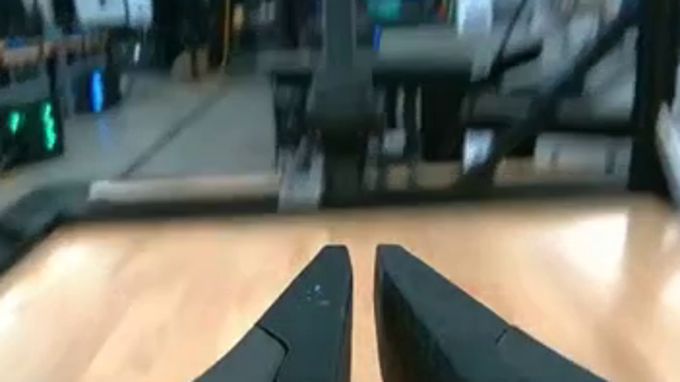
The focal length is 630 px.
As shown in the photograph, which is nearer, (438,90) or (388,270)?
(388,270)

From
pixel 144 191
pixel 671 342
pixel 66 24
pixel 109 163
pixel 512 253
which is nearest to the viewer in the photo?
pixel 671 342

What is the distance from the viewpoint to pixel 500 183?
79.8cm

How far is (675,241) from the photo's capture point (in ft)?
2.122

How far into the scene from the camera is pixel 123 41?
19.896 ft

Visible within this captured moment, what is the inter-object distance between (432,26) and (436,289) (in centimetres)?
149.8

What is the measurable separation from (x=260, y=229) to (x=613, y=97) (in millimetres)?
596

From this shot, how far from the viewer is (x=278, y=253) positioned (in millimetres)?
660

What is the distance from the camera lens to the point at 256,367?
64 millimetres

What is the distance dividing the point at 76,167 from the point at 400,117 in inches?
145.70

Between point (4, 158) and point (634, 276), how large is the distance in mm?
4714

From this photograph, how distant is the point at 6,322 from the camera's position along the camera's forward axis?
53.5cm

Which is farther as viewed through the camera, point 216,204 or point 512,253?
point 216,204

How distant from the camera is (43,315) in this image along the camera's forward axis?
21.45 inches

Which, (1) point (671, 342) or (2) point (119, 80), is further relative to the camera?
(2) point (119, 80)

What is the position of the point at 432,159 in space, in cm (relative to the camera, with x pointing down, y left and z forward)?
(-5.4, -15.9, 110.4)

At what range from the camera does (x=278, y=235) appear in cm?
71.0

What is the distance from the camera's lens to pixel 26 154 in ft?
14.856

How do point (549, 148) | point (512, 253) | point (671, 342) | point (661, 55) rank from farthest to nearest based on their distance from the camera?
point (549, 148)
point (661, 55)
point (512, 253)
point (671, 342)

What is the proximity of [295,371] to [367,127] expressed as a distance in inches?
26.99

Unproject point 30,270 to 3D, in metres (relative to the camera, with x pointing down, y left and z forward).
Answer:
(0.084, 0.326, 0.641)

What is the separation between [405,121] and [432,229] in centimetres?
42.9

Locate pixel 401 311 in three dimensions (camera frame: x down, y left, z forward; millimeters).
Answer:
(16, -8, 84)
